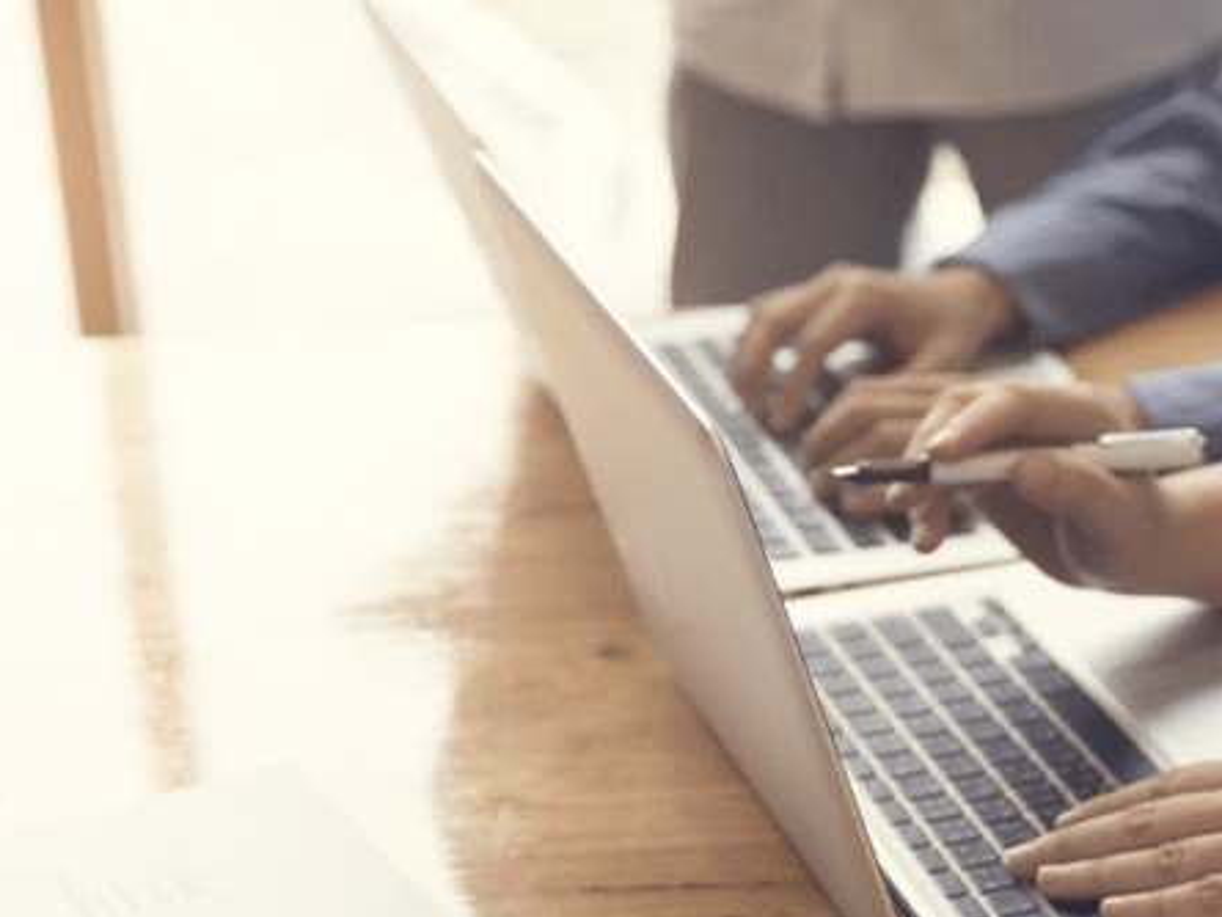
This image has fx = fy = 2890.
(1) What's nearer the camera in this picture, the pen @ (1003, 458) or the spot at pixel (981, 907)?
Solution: The spot at pixel (981, 907).
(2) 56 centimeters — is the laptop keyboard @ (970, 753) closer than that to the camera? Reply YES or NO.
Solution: NO.
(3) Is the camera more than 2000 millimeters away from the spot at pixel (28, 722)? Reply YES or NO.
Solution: NO.
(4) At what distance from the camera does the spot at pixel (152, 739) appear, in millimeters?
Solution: About 1023 millimeters.
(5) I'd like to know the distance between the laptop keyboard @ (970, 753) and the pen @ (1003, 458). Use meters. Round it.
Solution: It's about 0.12 meters.
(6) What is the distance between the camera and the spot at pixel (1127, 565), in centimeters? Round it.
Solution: Roughly 108 centimeters.
